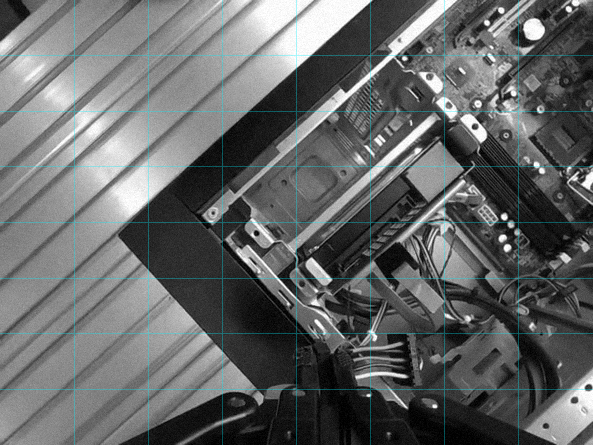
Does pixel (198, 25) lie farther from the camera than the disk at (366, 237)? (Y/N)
Y

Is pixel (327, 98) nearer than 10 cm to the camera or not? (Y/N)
N

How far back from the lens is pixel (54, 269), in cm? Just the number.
36.2

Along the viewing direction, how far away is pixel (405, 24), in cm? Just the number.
18.5

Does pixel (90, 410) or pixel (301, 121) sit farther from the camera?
pixel (90, 410)

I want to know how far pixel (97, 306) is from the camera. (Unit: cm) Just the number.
36.3

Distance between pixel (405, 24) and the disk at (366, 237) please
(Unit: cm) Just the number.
11.2

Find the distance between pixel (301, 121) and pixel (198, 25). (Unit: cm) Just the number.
24.8

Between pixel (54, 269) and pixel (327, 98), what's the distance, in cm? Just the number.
32.9

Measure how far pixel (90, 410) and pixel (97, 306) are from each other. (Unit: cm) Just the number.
10.4

